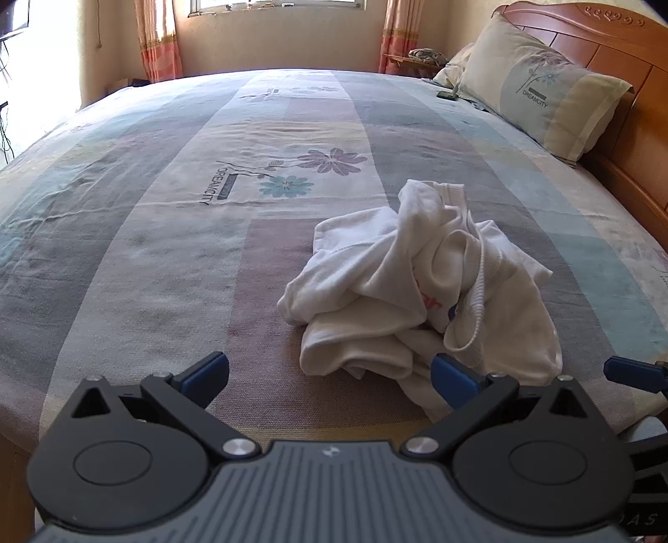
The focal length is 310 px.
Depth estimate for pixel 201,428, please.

Around 2.5 in

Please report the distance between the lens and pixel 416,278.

Around 6.7 in

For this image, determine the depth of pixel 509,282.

Around 7.7 in

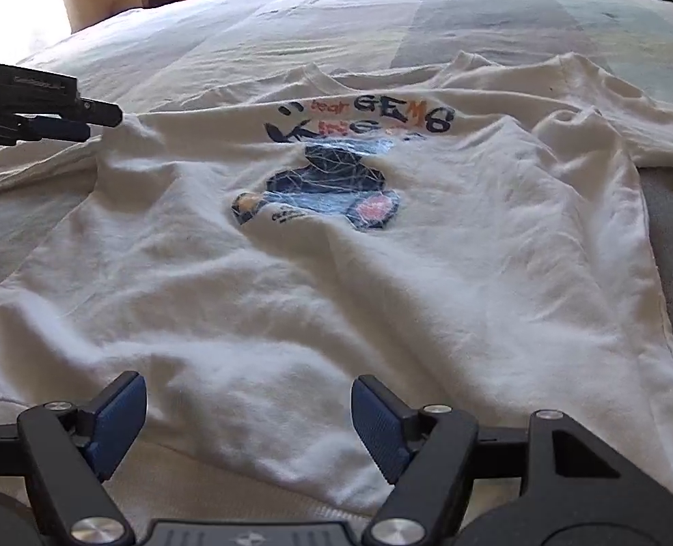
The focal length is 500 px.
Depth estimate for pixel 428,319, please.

Around 8.2 in

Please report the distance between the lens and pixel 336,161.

Around 13.2 in

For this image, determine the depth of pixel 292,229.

Around 10.7 in

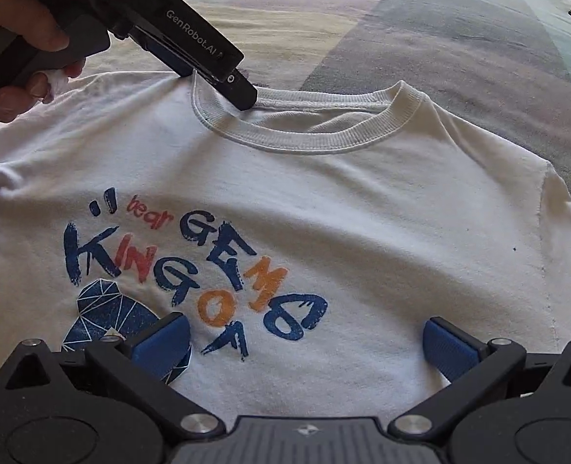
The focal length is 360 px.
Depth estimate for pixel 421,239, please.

Around 6.5 in

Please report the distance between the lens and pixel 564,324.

Around 5.1 in

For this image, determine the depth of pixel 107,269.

Around 6.6 in

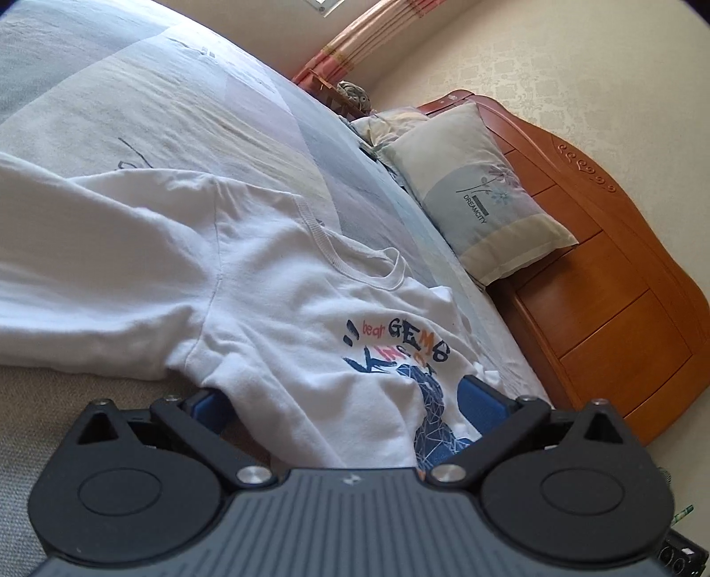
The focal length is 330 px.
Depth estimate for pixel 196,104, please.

Around 11.8 in

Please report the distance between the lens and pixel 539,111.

Around 47.4 in

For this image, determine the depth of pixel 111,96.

Around 7.4 in

